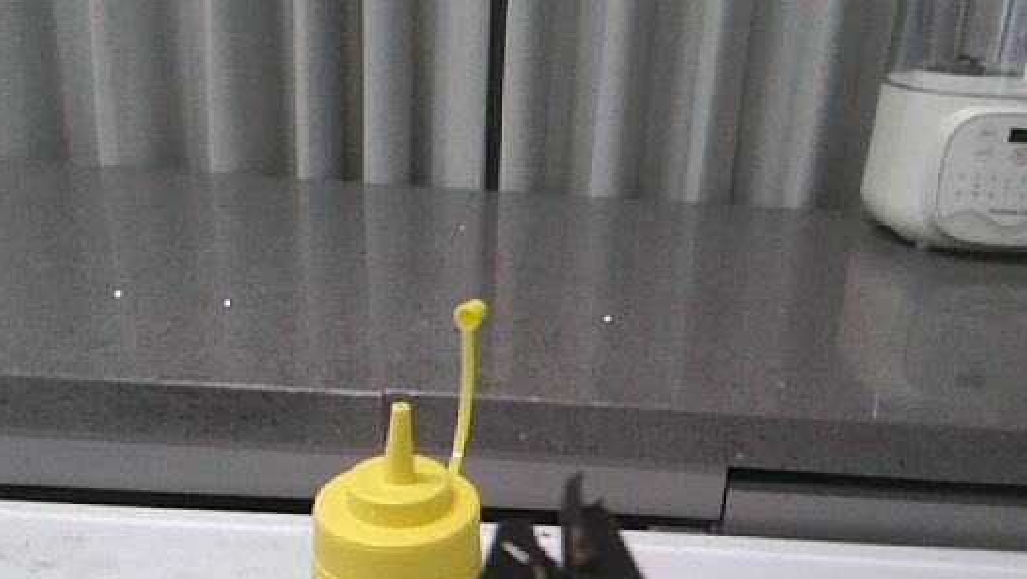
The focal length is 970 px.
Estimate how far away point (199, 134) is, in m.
1.183
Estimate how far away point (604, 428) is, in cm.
61.6
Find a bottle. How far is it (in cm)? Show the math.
Pixel: (394, 518)
Edge pixels: (315, 533), (478, 535)
Size in pixels = √((478 - 315)² + (535 - 533)²) = 163 px
Real size ≈ 5.8 cm
Distance from the camera = focal length × real size / size in pixels = 970 × 5.8 / 163 = 34.5 cm
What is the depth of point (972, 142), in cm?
93.3
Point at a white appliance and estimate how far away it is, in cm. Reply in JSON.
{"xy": [988, 105], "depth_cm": 92.1}
